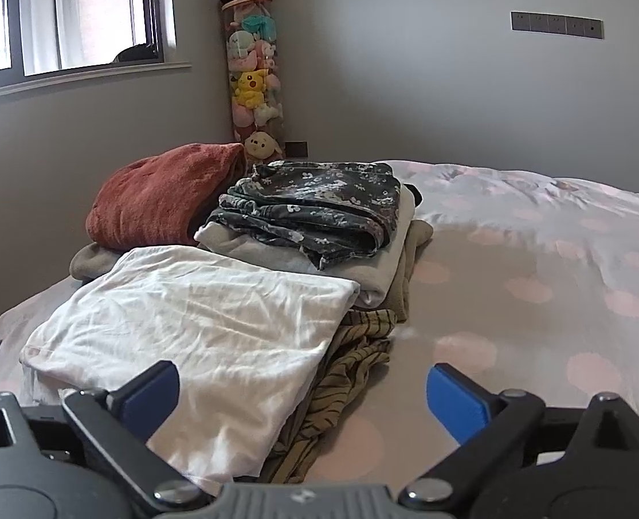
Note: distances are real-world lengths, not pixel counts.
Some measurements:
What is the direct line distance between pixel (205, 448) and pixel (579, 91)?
roughly 197.6 cm
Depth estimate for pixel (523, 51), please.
roughly 159.4 cm
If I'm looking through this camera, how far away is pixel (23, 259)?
roughly 124.2 cm
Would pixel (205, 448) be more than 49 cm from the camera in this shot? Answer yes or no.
no
